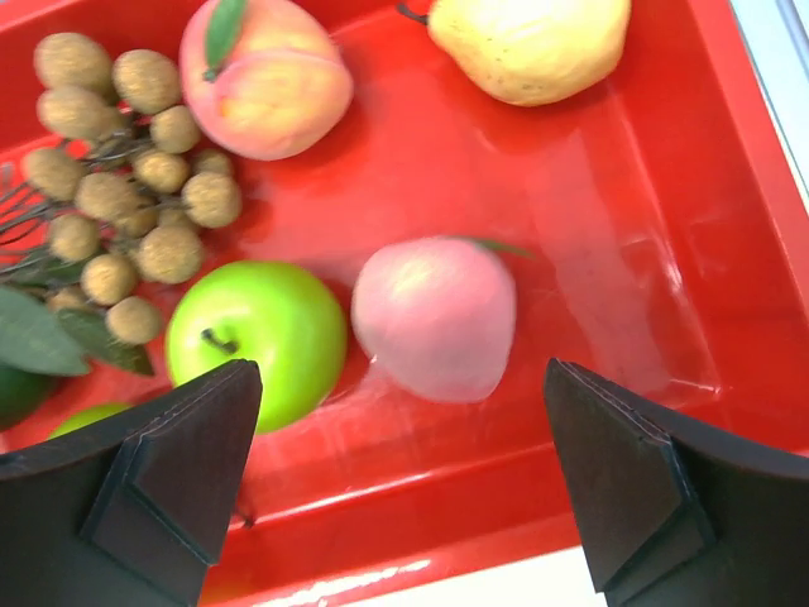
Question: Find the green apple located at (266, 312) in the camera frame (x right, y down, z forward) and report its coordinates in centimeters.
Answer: -5.6, 0.5, 20.5

